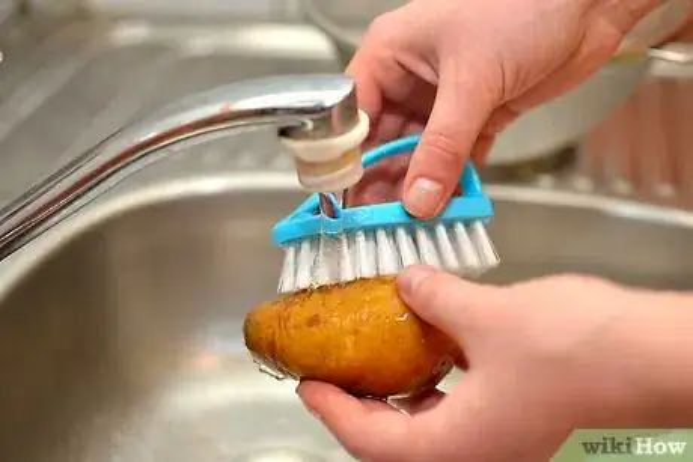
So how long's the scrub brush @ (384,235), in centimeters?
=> About 9.6 cm.
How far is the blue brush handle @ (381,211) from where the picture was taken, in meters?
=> Depth: 0.686 m.
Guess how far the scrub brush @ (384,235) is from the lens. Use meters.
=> Close to 0.687 m.
